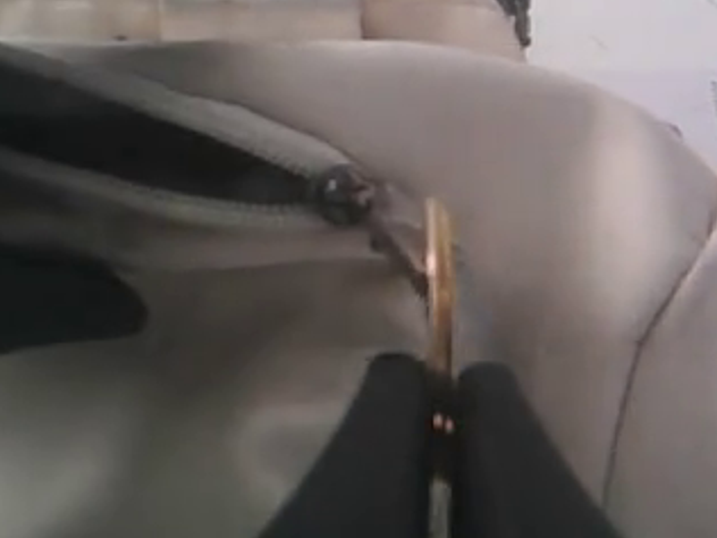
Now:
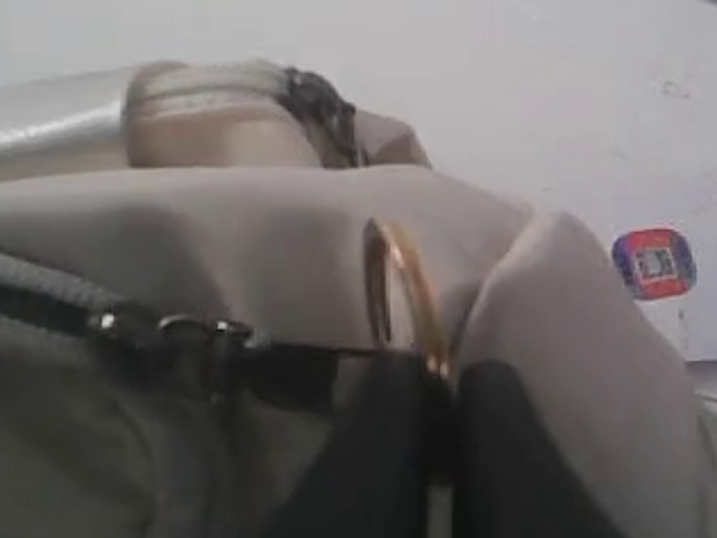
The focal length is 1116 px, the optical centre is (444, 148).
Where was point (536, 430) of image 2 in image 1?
on the gripper
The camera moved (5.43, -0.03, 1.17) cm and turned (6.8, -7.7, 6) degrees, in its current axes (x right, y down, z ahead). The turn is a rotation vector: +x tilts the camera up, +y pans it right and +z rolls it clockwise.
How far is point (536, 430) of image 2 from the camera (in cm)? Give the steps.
Match in image 1: it moves with the camera, so can't triangulate
Depth by eye ≈ 10.0 cm
